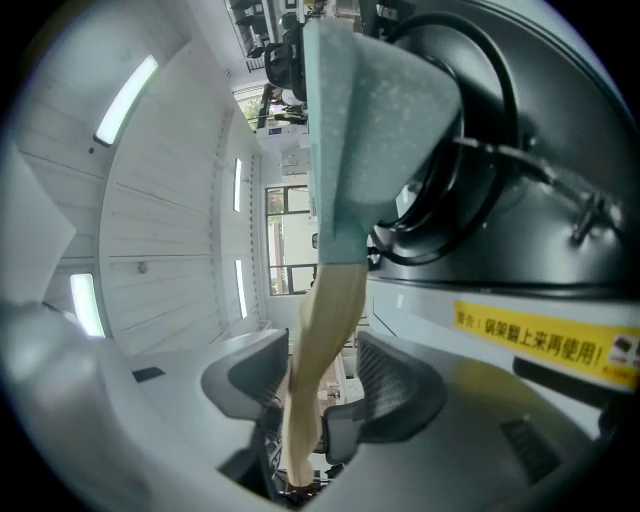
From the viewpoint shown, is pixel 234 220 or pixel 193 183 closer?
pixel 193 183

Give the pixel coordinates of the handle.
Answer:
[318, 340]

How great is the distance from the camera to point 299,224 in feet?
14.885

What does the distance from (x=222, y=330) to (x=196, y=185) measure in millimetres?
2698

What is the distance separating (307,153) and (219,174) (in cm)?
266.9

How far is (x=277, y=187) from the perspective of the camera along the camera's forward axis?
4.523 metres

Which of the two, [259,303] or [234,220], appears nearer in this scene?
[234,220]

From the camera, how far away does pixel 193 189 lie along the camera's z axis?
1.908 metres

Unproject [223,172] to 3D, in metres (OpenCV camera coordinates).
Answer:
(-1.949, -1.653, 2.465)

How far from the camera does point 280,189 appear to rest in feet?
14.876

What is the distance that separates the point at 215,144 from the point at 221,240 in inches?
80.65

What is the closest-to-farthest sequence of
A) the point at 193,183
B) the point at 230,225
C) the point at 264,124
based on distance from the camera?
the point at 193,183, the point at 230,225, the point at 264,124

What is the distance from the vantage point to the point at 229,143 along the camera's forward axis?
2578 mm

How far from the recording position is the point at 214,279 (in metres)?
2.448

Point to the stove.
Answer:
(519,180)

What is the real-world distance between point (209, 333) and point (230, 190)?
2.999 metres

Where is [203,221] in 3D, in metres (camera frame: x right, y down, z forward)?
(-2.062, -0.595, 2.208)

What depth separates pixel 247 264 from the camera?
388.3 cm

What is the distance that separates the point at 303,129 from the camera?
4.178 m
